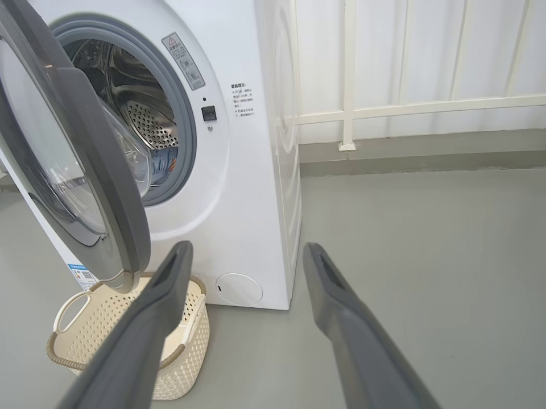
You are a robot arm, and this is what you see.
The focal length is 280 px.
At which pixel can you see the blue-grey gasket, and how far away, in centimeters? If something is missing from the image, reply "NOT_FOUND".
x=187, y=141, 43.5 centimetres
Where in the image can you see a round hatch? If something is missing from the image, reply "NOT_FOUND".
x=240, y=289
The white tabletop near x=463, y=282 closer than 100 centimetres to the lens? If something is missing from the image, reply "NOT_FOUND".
NOT_FOUND
